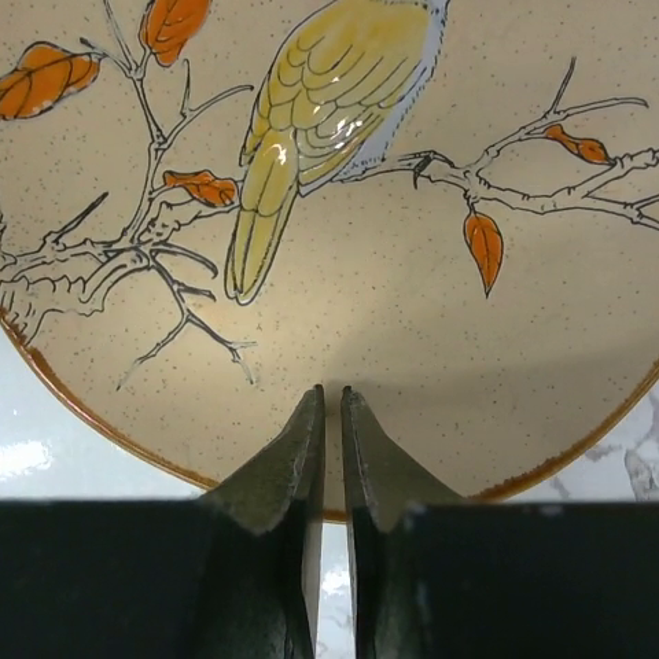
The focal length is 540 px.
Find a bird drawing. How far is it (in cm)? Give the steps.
Pixel: (350, 69)
Edge pixels: (255, 100), (371, 168)
Span in the image = √((371 − 255)² + (168 − 100)²) = 134 px
Real span ≈ 3.4 cm
Depth = focal length × real span / span in the image = 540 × 3.4 / 134 = 13.7 cm
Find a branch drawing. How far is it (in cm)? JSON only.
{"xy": [30, 284], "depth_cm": 14.7}
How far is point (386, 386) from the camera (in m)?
0.16
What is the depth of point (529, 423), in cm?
15.6
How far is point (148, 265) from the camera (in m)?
0.15
